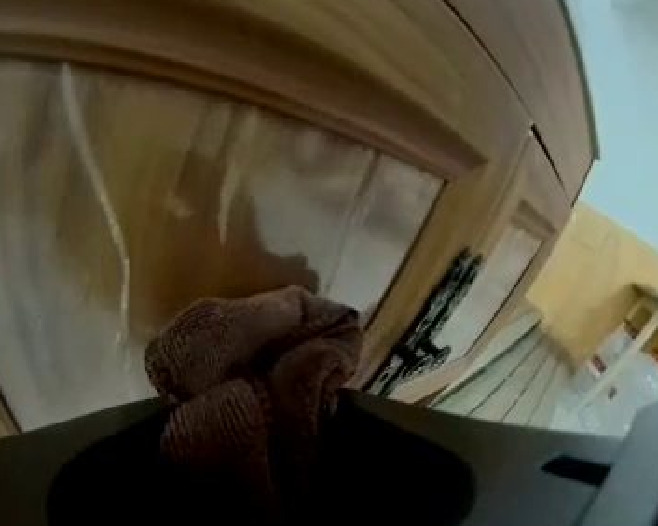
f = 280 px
Operator: distance from camera to the surface at (211, 368)?
Robot: Around 3.0 inches.
Operator: distance from camera to the cloth at (260, 349)?
Robot: Around 3.4 inches.
Operator: distance from camera to the surface at (397, 243)?
Robot: Around 4.9 inches.
Operator: distance from camera to the surface at (118, 398)?
Robot: Around 3.8 inches.
